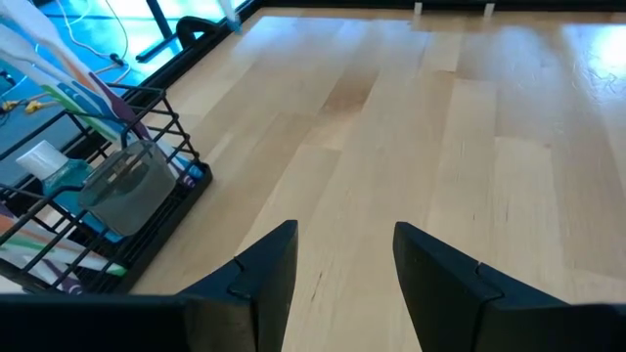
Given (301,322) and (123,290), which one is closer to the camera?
(301,322)

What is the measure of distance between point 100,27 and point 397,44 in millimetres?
3830

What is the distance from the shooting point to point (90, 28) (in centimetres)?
320.8

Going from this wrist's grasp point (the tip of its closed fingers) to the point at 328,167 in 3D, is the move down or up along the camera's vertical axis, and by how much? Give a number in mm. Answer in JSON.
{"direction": "up", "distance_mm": 30}

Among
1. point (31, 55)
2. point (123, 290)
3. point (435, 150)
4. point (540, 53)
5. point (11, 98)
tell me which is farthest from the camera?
point (11, 98)

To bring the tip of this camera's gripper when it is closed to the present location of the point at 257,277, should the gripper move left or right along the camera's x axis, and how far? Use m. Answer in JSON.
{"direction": "left", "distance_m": 0.022}

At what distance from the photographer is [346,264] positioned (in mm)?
243

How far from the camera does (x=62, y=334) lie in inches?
1.42

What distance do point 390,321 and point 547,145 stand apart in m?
0.229

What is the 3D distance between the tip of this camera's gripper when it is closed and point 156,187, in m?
0.177

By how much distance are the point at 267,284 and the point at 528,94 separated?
15.58 inches

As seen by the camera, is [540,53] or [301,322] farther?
[540,53]

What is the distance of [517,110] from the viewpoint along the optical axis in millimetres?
336

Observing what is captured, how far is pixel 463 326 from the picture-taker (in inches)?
2.56

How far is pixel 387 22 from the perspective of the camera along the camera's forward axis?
20.41 inches

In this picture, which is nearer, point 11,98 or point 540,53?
point 540,53

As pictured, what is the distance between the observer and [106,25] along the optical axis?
3.221 metres

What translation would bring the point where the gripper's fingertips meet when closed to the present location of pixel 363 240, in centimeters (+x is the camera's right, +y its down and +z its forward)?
(2.8, 3.0, 14.6)

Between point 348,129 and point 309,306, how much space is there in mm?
195

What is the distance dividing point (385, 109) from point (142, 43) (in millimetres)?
3144

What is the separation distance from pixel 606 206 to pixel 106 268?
0.386 metres

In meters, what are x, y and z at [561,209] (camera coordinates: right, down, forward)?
(0.197, 0.025, 0.251)

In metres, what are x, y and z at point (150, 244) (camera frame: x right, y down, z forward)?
(-0.139, 0.055, 0.264)

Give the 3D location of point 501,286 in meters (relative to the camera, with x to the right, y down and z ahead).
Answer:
(0.037, 0.022, 0.063)

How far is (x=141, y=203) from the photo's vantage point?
0.222 metres

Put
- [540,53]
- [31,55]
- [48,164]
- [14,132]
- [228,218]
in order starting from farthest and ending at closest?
[14,132], [540,53], [228,218], [48,164], [31,55]

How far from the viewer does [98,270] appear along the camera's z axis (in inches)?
9.14
